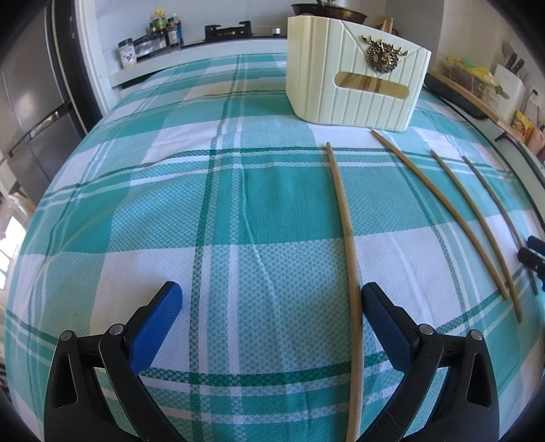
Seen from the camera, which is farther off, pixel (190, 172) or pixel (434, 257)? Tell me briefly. Pixel (190, 172) is deeper.
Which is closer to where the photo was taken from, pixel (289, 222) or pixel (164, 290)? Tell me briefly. Looks like pixel (164, 290).
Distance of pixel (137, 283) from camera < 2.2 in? Nope
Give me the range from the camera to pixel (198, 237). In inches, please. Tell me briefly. Estimated at 5.1 in.
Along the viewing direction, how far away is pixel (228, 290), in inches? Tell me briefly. I'd estimate 4.3 in.
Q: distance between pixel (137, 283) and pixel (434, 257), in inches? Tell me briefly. Around 8.0 in, point to point.
